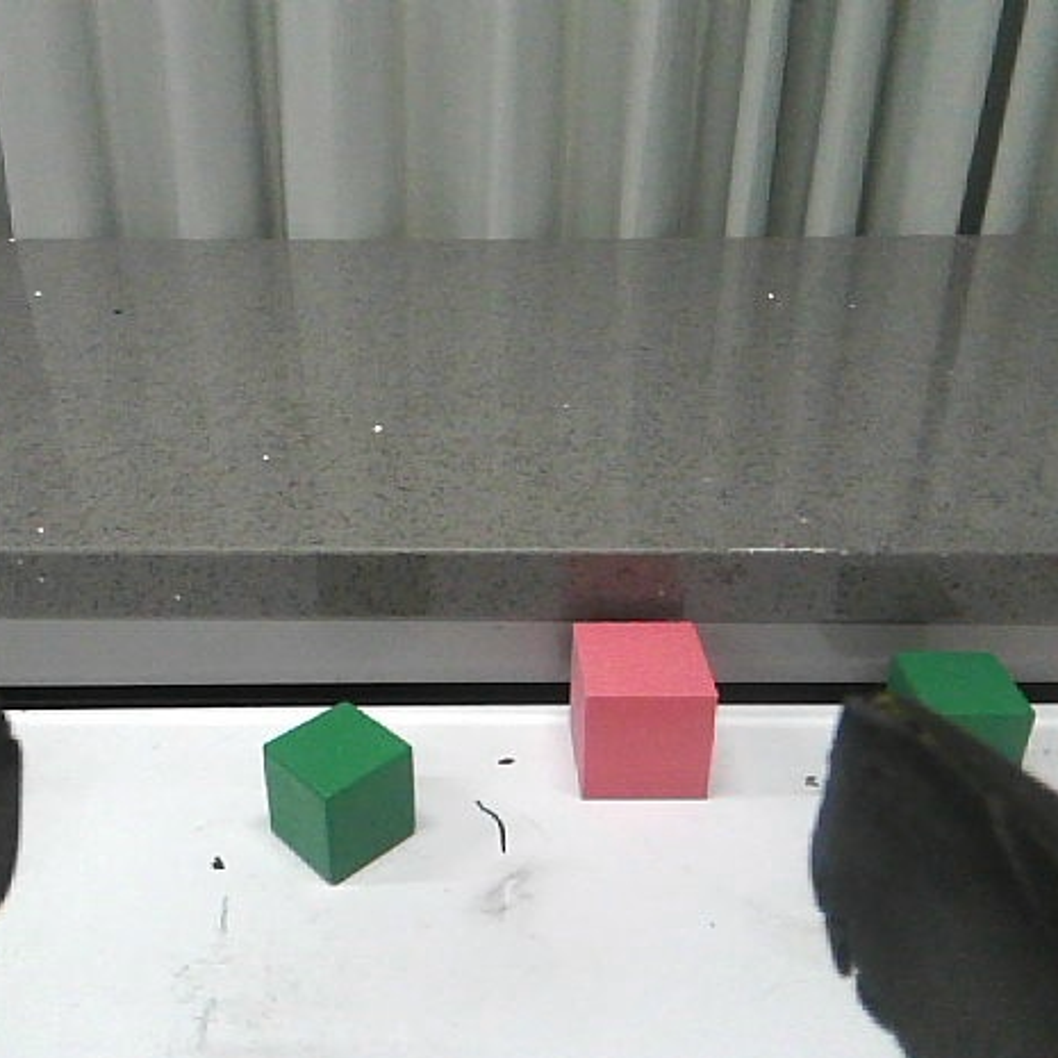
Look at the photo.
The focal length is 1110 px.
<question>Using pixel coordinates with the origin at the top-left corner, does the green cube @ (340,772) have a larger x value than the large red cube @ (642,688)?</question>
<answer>no</answer>
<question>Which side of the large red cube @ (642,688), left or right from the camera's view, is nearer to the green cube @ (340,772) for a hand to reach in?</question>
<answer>left</answer>
